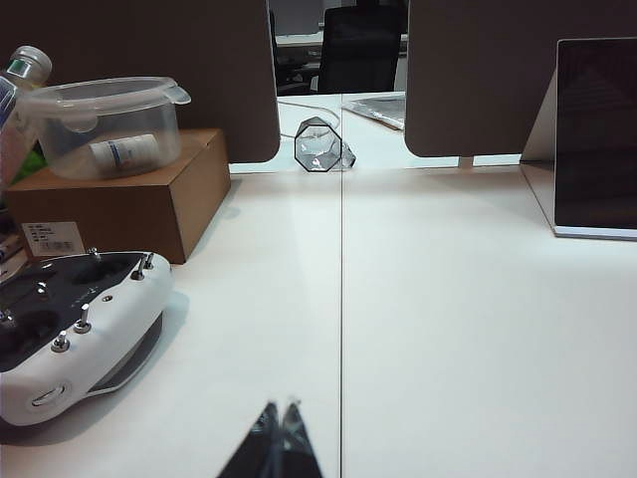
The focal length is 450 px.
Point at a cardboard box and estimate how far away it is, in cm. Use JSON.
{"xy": [157, 211], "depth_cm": 45.6}
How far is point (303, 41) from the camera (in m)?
2.724
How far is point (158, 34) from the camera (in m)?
0.603
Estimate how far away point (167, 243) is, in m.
0.473
